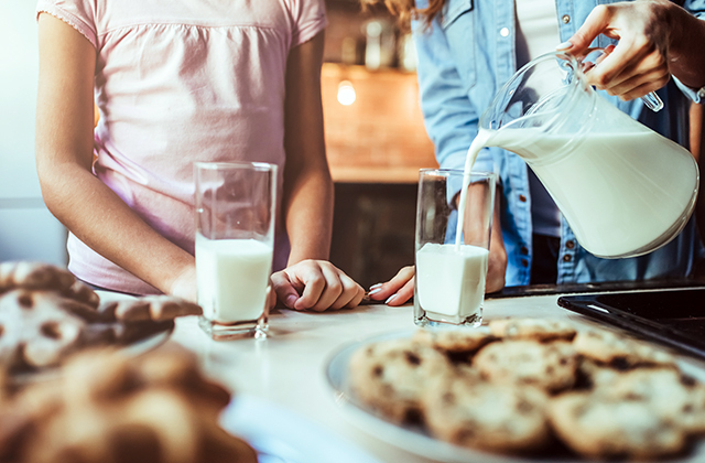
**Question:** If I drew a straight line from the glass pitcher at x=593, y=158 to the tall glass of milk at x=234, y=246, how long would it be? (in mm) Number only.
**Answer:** 326

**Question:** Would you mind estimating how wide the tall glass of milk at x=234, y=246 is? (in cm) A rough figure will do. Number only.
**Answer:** 6

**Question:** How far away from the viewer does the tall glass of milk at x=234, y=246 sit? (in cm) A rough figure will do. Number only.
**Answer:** 57

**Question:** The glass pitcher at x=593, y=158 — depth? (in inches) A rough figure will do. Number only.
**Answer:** 26

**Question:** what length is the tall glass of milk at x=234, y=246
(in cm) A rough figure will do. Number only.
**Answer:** 13

